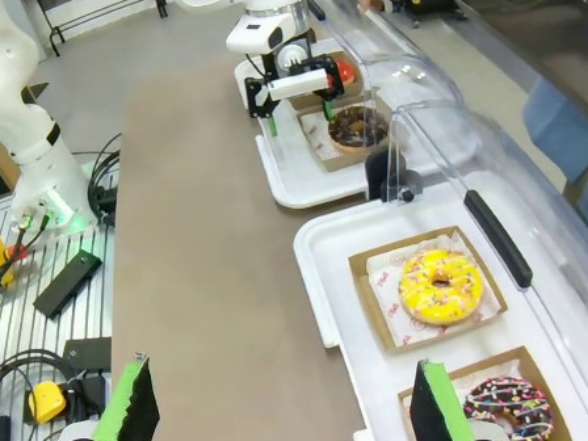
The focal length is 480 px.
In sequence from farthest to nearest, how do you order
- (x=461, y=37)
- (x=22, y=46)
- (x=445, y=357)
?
1. (x=461, y=37)
2. (x=22, y=46)
3. (x=445, y=357)

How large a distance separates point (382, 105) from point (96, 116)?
2.614 metres

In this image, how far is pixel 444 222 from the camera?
579 mm

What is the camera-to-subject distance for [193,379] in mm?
508

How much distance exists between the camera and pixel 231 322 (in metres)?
0.553

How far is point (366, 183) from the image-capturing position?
2.071 ft

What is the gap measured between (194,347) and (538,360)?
388 millimetres

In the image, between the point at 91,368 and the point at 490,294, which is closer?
the point at 490,294

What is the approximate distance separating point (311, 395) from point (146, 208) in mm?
406

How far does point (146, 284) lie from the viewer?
61.5 centimetres

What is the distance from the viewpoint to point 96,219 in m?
0.926

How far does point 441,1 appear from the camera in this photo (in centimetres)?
288.6

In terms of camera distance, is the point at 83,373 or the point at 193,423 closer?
the point at 193,423

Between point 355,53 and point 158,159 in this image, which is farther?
point 158,159

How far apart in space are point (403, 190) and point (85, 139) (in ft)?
8.000

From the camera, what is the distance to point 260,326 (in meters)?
0.543

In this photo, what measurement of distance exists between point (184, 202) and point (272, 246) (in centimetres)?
17.7

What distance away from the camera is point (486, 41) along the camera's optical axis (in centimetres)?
266.9

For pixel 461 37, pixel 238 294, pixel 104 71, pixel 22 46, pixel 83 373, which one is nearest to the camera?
pixel 238 294

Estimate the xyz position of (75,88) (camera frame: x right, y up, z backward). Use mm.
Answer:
(-1563, 970, -3099)

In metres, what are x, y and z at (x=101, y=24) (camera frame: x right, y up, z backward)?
(-1.753, 1.845, -3.913)

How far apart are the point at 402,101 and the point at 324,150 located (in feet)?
0.753

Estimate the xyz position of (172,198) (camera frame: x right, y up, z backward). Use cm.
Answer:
(-18.9, 3.4, -72.5)
